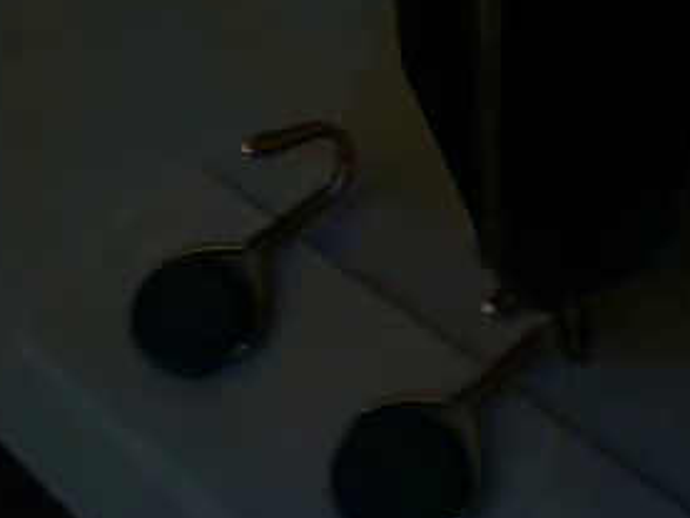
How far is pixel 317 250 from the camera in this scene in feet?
0.53

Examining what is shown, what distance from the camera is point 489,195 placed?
0.09 metres

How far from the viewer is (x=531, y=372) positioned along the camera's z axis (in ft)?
0.45

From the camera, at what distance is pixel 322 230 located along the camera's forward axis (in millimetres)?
164

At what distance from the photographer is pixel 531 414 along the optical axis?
133 millimetres
